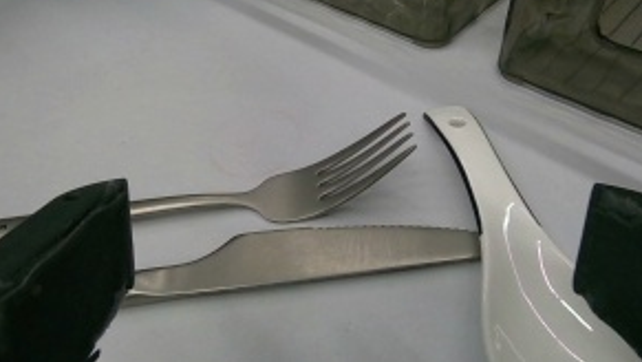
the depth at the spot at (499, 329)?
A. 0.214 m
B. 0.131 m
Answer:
B.
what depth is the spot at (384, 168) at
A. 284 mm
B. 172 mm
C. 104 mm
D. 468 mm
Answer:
B.
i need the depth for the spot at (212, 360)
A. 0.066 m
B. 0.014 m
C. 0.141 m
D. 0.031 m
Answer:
C.
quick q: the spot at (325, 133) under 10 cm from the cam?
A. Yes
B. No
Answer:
B.
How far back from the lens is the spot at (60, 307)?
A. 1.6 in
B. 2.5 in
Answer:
B.
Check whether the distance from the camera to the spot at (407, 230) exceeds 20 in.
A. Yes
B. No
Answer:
B.
